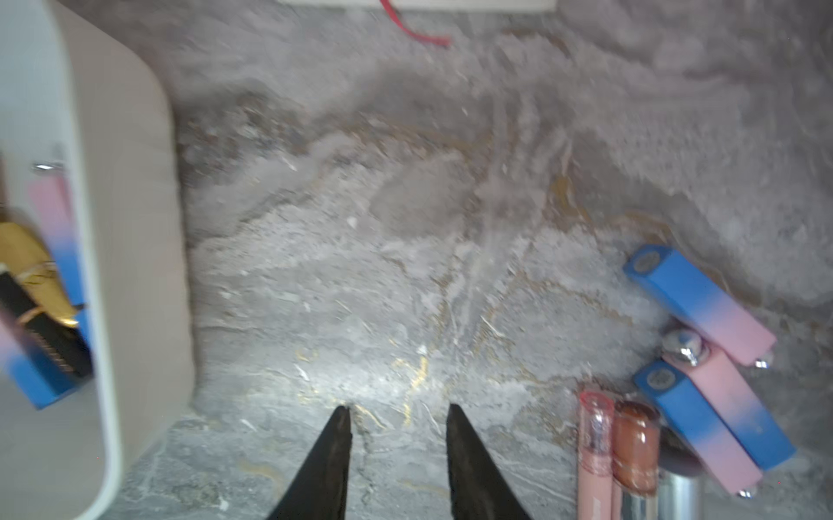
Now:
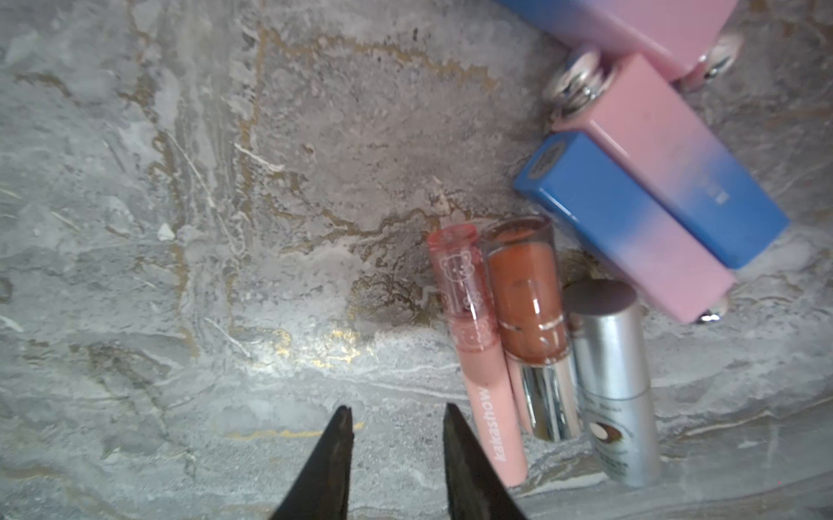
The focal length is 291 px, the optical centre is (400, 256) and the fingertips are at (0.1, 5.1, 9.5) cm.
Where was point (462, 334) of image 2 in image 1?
[589, 460]
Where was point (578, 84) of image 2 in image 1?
[687, 350]
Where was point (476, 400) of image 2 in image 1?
[587, 506]
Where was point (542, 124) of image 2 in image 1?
[656, 351]
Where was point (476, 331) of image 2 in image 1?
[600, 462]
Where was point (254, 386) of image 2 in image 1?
[434, 453]
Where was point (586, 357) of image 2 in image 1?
[665, 497]
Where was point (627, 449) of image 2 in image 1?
out of view
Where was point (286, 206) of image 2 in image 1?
[498, 355]
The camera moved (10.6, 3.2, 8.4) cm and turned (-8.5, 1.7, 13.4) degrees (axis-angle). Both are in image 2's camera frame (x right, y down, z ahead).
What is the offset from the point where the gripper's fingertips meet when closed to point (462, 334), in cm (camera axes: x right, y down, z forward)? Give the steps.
Match in image 1: (589, 460)
Lens distortion: small
With the camera's turn undone = (589, 460) rotated by (8.5, -1.7, -13.4) degrees = (597, 356)
Disparity in x = 597 - 462 = 135 px
Pixels from centre = 597 - 400 = 197 px
Depth = (focal length * move right - pixels from centre * move ahead) / disparity = (291 * 10.6 - 197 * 8.4) / 135 = (3084.6 - 1654.8) / 135 = 1429.8 / 135 = 10.6 cm
Right of the camera: about 2.3 cm
Down from the camera: about 2.6 cm
From the fingertips = (right, down, depth) - fingertips = (2.3, 2.6, 10.6) - (0.1, 5.1, 9.5) = (2.2, -2.5, 1.1) cm
Between the fingers? no
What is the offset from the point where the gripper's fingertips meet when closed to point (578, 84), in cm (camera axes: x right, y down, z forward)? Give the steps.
Match in image 1: (687, 350)
Lens distortion: small, but non-square pixels can throw off triangulation
Depth by eye: about 8.0 cm
Right of the camera: about 4.9 cm
Down from the camera: about -4.4 cm
From the fingertips = (right, down, depth) - fingertips = (4.9, -4.4, 8.0) - (0.1, 5.1, 9.5) = (4.8, -9.5, -1.5) cm
Between the fingers? no
